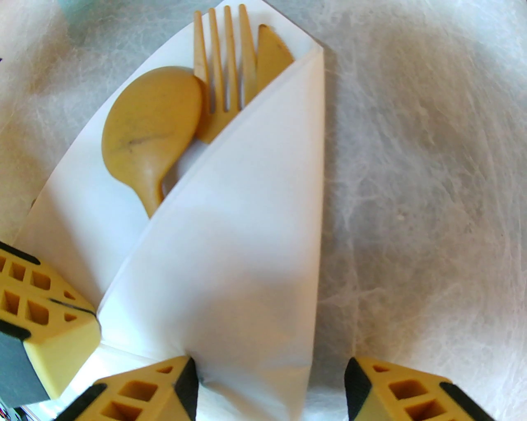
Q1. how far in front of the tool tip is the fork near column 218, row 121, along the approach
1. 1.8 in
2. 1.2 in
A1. 2

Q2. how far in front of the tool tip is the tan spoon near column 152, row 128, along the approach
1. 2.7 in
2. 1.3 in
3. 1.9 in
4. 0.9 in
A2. 4

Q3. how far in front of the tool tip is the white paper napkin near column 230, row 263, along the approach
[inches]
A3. 0.4 in

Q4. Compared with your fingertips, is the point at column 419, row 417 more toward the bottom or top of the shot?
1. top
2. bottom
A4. 2

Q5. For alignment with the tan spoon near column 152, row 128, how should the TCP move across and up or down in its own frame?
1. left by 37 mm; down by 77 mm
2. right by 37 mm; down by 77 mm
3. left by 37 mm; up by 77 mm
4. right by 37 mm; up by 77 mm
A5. 3

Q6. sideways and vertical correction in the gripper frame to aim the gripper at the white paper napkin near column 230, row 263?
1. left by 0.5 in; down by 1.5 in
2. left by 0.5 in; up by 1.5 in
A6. 2

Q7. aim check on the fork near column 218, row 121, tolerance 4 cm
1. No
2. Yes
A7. 1

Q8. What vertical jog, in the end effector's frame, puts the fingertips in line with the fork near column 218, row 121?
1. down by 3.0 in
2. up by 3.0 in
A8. 2

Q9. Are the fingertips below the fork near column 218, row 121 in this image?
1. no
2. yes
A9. 2

